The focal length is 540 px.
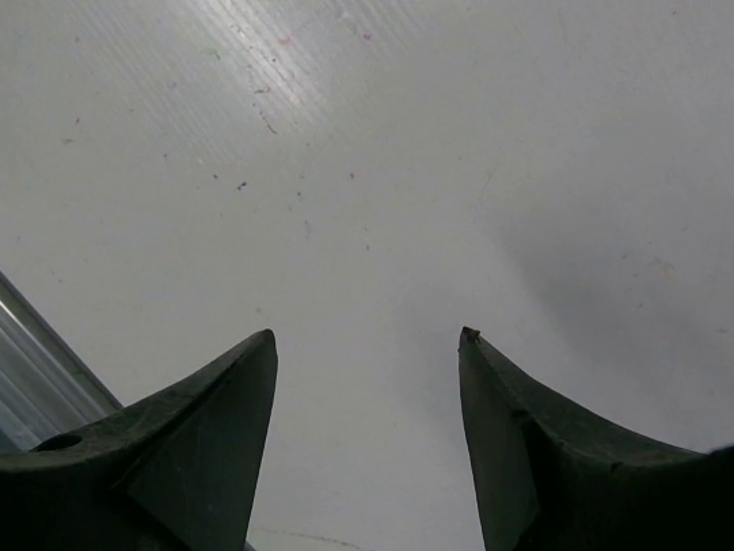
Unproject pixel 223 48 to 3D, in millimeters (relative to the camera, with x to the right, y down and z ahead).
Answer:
(-73, -115, 271)

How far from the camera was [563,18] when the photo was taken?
0.233 meters

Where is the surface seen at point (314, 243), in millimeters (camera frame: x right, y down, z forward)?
(-29, -18, 298)

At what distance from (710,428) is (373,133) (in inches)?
9.51

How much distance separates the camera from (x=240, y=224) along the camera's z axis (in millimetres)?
304

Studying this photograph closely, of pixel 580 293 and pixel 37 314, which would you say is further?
pixel 37 314

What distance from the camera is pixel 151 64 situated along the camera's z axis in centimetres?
28.3

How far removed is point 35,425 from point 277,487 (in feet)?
0.613

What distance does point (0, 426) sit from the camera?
15.88 inches

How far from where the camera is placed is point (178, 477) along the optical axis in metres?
0.083

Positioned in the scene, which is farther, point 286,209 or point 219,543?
point 286,209

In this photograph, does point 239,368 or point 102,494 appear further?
point 239,368

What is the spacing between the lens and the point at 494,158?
0.260 m

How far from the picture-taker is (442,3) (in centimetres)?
24.2

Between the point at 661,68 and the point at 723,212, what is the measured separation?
0.074 metres

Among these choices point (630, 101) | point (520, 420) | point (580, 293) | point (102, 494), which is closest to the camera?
point (102, 494)

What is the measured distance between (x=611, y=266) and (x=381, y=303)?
4.82 inches

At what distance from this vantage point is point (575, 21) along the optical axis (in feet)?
0.761

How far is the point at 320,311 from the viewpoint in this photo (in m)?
0.313

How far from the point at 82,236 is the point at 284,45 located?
17.5 centimetres

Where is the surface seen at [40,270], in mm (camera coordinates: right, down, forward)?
(-211, -3, 349)

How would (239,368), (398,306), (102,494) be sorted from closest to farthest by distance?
1. (102,494)
2. (239,368)
3. (398,306)

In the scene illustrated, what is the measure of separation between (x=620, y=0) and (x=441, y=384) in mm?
213
